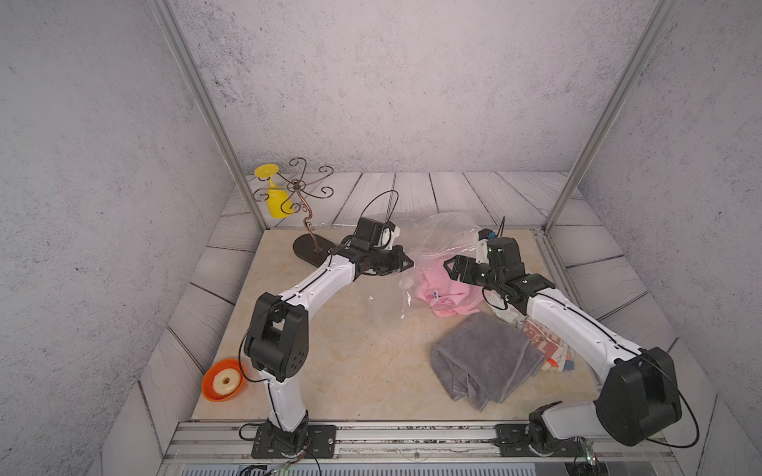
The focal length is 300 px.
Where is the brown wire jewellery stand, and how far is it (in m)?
(297, 185), 0.920 m
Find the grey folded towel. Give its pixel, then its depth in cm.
(483, 360), 83.4 cm
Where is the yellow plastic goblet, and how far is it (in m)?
(278, 200), 0.981 m
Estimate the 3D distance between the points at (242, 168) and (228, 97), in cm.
24.0
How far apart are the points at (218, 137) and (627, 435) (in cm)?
118.7
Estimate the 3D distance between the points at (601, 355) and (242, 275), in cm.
106.6
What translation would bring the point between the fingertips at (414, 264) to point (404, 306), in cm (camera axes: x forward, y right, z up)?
-4.9, -3.0, -11.4
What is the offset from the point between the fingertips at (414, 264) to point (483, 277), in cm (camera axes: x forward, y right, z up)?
-15.8, 15.3, -2.5
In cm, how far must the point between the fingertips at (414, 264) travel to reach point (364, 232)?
22.4
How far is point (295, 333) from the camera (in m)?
0.48
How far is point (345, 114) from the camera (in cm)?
92.4
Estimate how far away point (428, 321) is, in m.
0.96
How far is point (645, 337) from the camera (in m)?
0.81
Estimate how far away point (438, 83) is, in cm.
85.7
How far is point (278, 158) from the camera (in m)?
1.03
